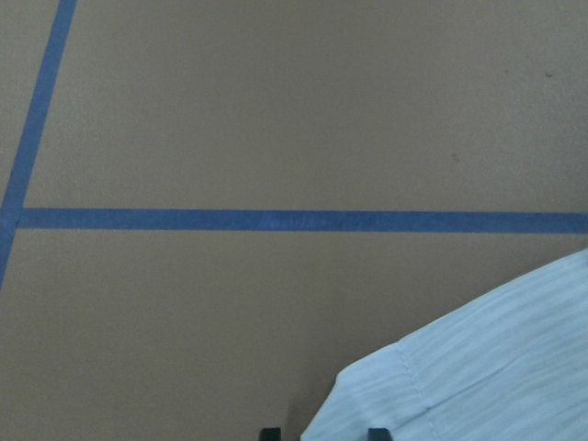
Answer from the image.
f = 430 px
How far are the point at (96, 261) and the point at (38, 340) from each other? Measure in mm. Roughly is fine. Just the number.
39

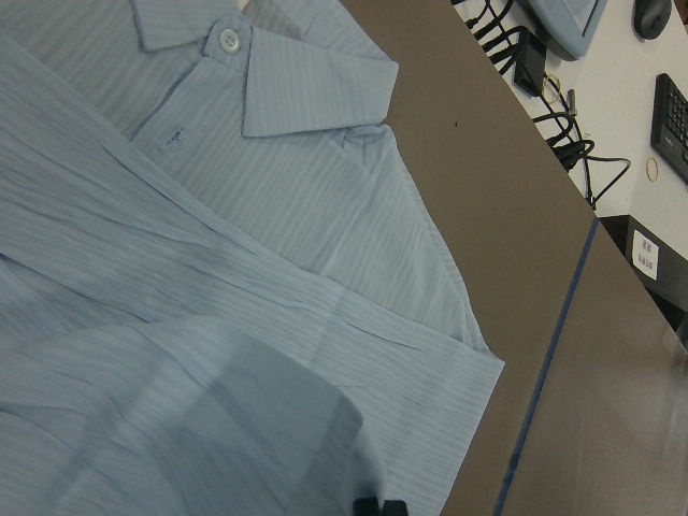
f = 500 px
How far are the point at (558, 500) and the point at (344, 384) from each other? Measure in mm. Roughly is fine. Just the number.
283

